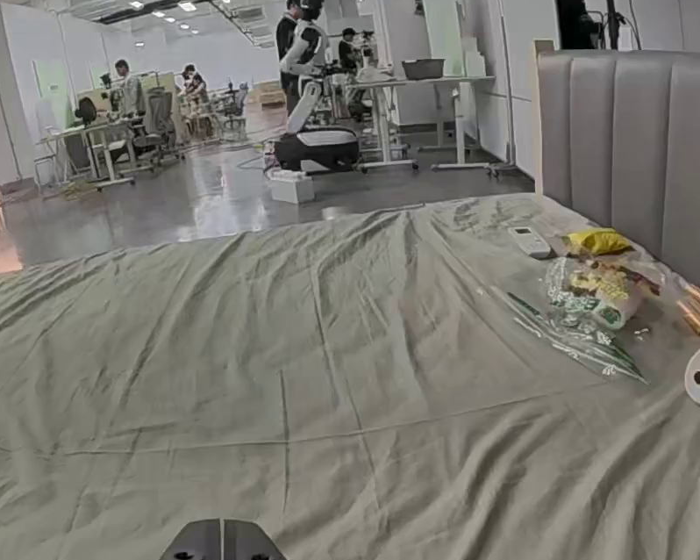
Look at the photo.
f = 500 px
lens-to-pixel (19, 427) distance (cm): 49.3
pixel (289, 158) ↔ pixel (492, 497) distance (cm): 390.1
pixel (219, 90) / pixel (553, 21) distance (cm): 557.7
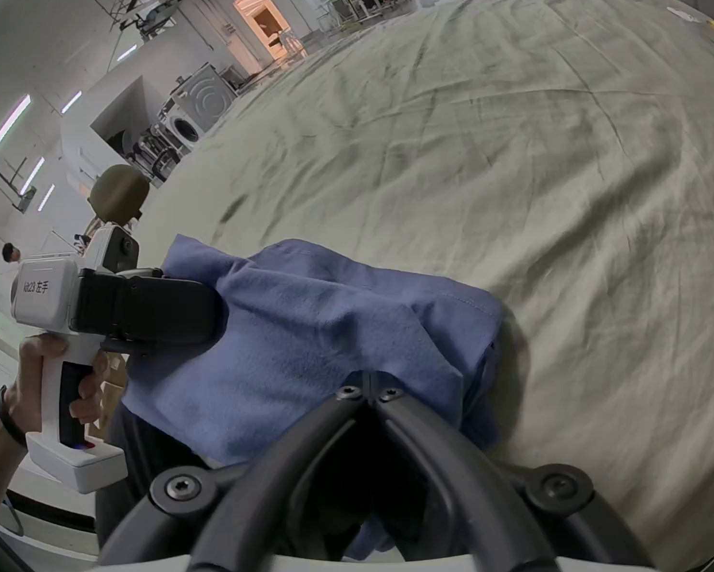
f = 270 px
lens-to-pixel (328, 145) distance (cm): 28.4
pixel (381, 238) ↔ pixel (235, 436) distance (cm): 14.9
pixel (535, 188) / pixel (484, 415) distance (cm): 13.6
